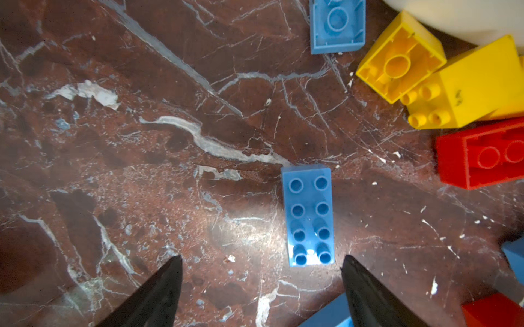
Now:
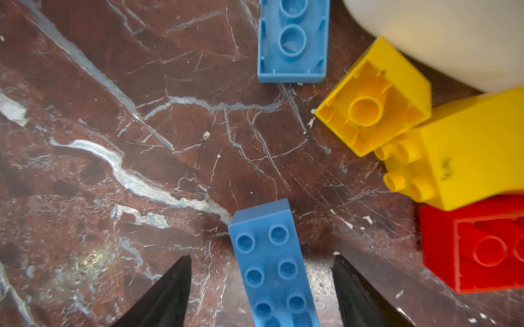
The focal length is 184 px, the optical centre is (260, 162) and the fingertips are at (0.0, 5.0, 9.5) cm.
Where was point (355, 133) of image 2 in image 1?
[386, 86]
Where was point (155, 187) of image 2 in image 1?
[229, 148]
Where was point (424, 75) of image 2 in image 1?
[436, 36]
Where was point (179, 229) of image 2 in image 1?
[251, 179]
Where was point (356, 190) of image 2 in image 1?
[387, 132]
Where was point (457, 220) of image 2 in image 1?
[466, 137]
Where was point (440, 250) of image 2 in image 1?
[454, 164]
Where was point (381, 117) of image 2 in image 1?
[409, 69]
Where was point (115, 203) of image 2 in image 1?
[197, 165]
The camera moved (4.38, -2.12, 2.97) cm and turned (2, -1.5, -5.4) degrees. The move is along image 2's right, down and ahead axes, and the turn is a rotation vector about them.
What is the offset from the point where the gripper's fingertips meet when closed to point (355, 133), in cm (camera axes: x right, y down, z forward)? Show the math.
Same point in image 1: (386, 86)
Lens distortion: small
Without the rotation = (386, 86) rotated by (-2, 1.5, 5.4) degrees = (398, 104)
Parallax in x = 398 - 355 = 43 px
Pixels from centre = 398 - 260 = 138 px
Depth = (focal length · move right - pixels from centre · move ahead) / parallax = (184 · 4.38 - 138 · 2.97) / 43 = (805.92 - 409.86) / 43 = 396.06 / 43 = 9.2 cm
Right of the camera = (x - centre x) · depth / focal length = (355 - 260) · 9.2 / 184 = 4.7 cm
Down from the camera = (y - centre y) · depth / focal length = (133 - 162) · 9.2 / 184 = -1.4 cm
From the fingertips = (right, down, depth) - fingertips = (4.7, -1.4, 9.2) - (0.0, 5.0, 9.5) = (4.7, -6.4, -0.3) cm
Is that point where the fingertips would close? no
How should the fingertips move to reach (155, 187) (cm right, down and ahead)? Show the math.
Same point in image 1: (229, 148)
Lens distortion: small
Without the rotation = (229, 148) rotated by (-2, 1.5, 5.4) degrees = (235, 152)
Parallax in x = 235 - 155 = 80 px
Pixels from centre = 235 - 260 = -25 px
Depth = (focal length · move right - pixels from centre · move ahead) / parallax = (184 · 4.38 - (-25) · 2.97) / 80 = (805.92 - (-74.25)) / 80 = 880.17 / 80 = 11.0 cm
Right of the camera = (x - centre x) · depth / focal length = (155 - 260) · 11.0 / 184 = -6.3 cm
Down from the camera = (y - centre y) · depth / focal length = (187 - 162) · 11.0 / 184 = 1.5 cm
From the fingertips = (right, down, depth) - fingertips = (-6.3, 1.5, 11.0) - (0.0, 5.0, 9.5) = (-6.3, -3.5, 1.5) cm
Is that point where the fingertips would close? no
